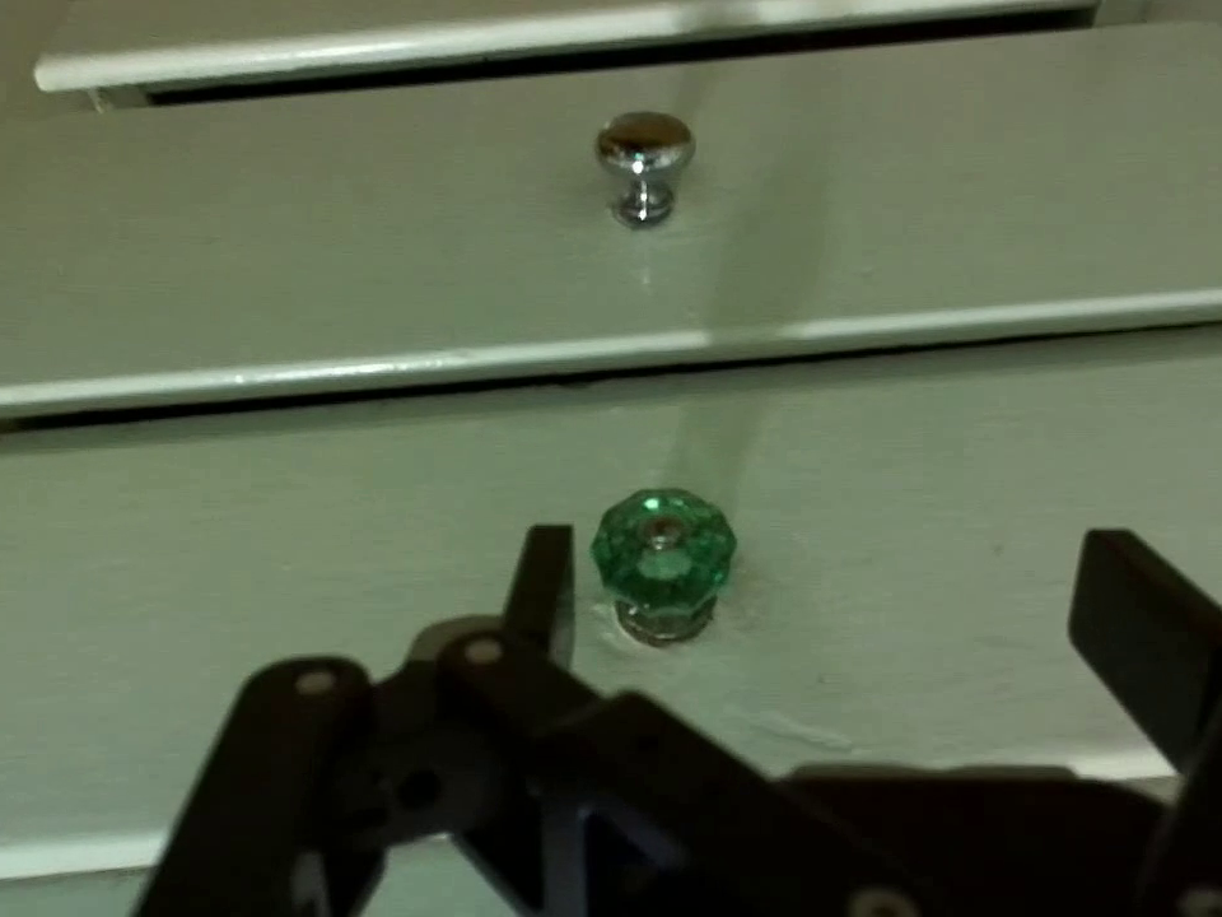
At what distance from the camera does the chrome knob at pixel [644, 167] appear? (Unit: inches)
Approximately 10.9 in.
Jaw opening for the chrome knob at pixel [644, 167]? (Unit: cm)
Approximately 2.5 cm.
